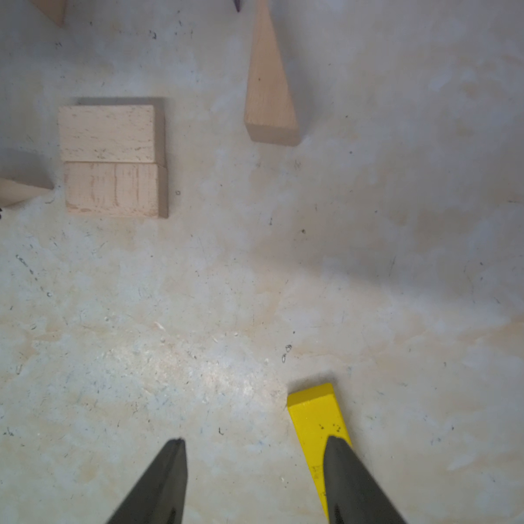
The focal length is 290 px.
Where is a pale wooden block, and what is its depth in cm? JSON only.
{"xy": [104, 133], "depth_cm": 16.7}
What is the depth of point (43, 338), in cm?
20.7
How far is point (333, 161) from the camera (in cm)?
16.6
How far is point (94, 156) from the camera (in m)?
0.17
